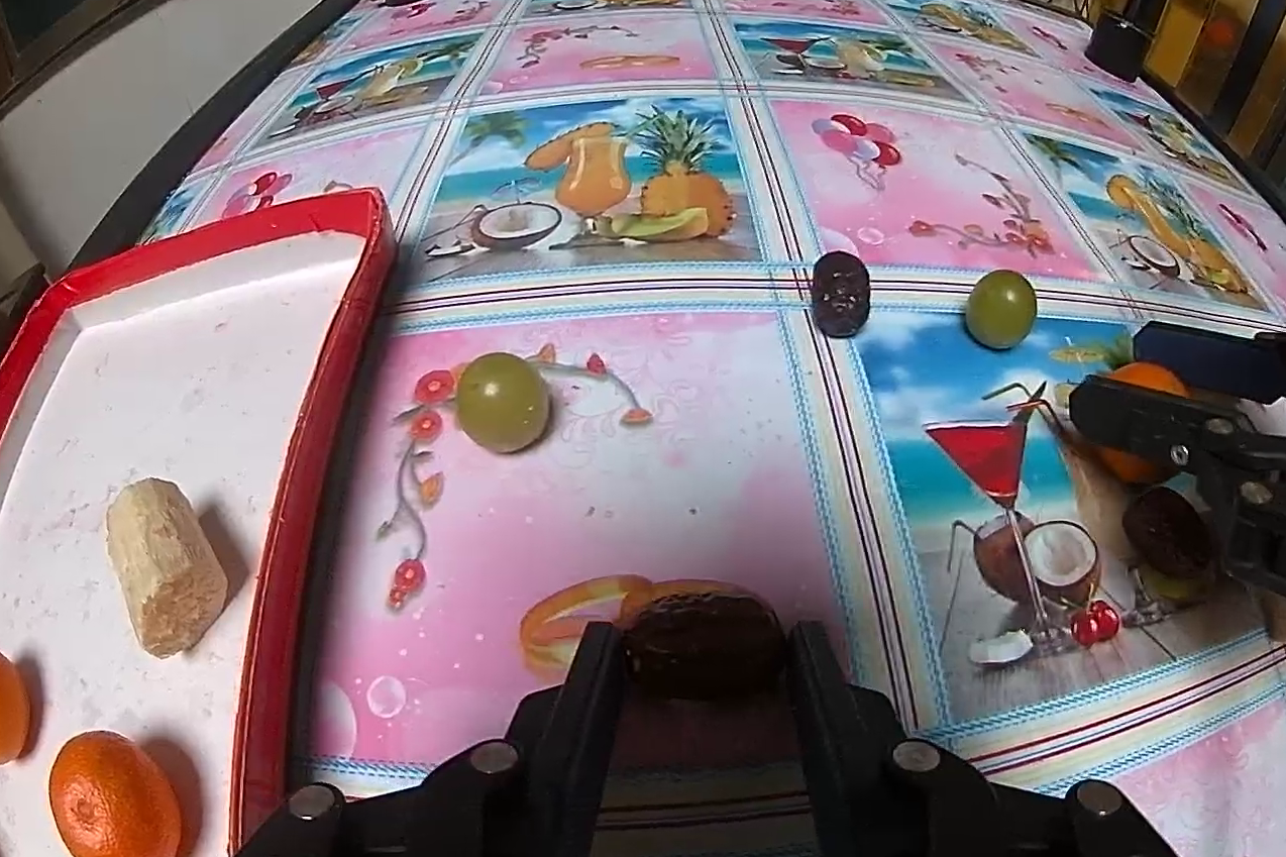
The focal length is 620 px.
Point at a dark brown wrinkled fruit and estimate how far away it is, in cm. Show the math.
Position in the image: (691, 644)
Opposite edges: (704, 593), (704, 699)
Size in pixels = 699 - 593 = 106 px
True size ≈ 2.1 cm
Depth = focal length × true size / size in pixels = 620 × 2.1 / 106 = 12.3 cm
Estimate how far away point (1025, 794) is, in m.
0.07
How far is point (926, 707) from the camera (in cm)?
12.7
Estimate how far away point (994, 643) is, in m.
0.14
